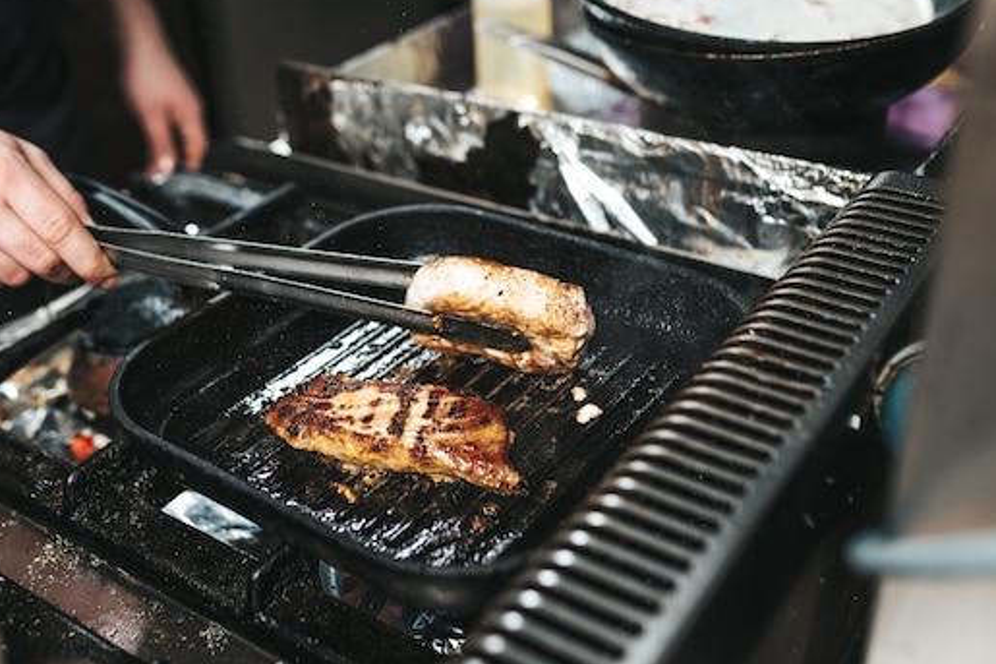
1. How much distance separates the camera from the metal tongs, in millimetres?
826 millimeters.
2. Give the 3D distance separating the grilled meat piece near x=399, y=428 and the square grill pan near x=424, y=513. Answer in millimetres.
39 millimeters.
